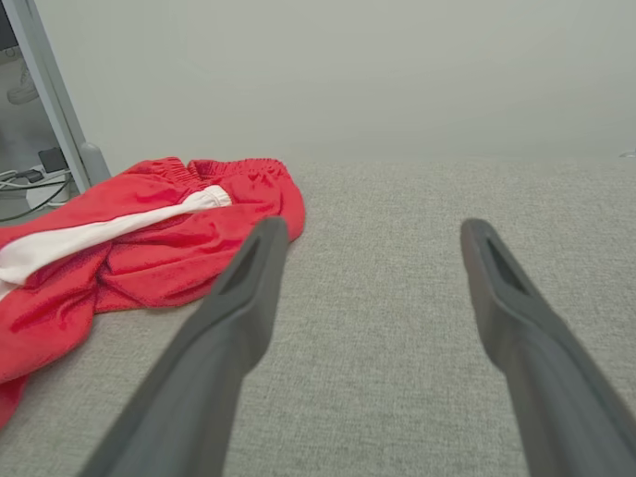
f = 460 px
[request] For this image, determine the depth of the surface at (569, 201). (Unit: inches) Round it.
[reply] Roughly 12 in.
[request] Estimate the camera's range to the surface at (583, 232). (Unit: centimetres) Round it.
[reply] 28 cm from the camera.
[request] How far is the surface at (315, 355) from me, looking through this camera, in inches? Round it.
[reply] Roughly 9 in from the viewpoint.
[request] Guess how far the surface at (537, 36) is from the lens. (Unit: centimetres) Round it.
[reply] 57 cm from the camera.
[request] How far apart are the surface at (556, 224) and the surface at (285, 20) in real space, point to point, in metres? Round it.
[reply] Looks like 0.54 m.
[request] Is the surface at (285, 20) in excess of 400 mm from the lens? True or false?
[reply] True
